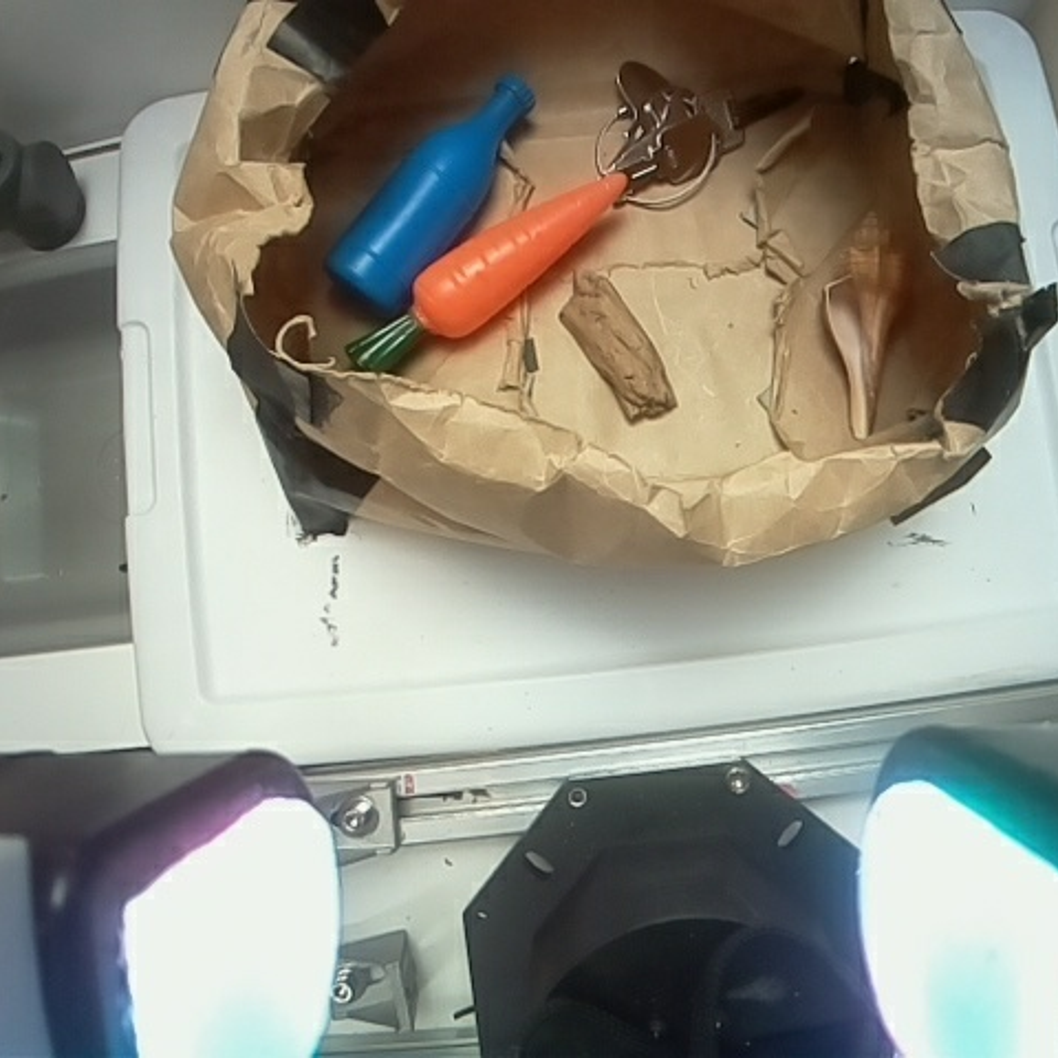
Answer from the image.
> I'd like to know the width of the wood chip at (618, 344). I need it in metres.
0.026 metres
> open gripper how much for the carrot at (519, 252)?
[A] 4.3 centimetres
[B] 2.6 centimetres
[B]
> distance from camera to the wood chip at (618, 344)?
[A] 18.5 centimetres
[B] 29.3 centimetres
[B]
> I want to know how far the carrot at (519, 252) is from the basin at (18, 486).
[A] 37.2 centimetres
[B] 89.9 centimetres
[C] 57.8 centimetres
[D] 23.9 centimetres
[D]
